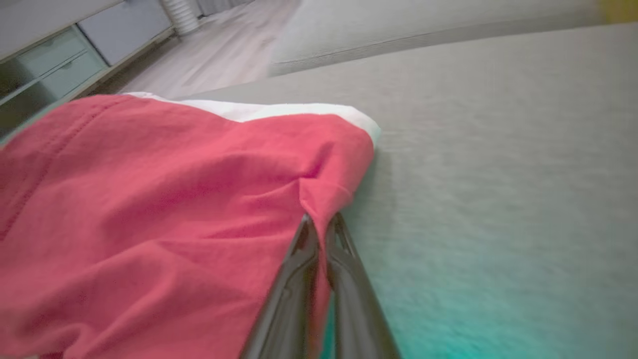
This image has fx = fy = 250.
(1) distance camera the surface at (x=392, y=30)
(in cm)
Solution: In camera coordinates, the surface at (x=392, y=30) has a depth of 37.4 cm.
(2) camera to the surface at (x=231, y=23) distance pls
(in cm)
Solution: Seen from the camera, the surface at (x=231, y=23) lies at a depth of 241.6 cm.
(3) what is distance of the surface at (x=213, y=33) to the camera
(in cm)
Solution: The camera sees the surface at (x=213, y=33) at a depth of 233.9 cm.
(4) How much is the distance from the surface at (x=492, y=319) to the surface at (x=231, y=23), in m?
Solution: The direct distance between the surface at (x=492, y=319) and the surface at (x=231, y=23) works out to 3.101 m.
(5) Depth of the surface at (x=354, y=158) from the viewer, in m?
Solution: From the lens, the surface at (x=354, y=158) is about 0.111 m away.
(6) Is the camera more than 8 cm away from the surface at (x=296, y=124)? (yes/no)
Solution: yes
